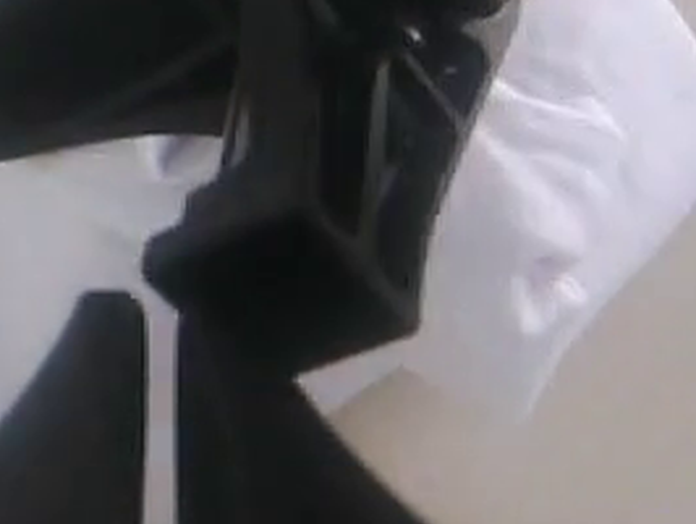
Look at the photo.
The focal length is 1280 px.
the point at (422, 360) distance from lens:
32.7 centimetres
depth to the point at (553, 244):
34.1 centimetres
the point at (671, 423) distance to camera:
34.8 centimetres
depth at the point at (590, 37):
34.9 centimetres
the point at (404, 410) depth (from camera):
32.4 centimetres
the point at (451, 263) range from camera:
33.1 centimetres
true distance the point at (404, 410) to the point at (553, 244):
5.9 centimetres
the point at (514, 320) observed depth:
33.6 centimetres
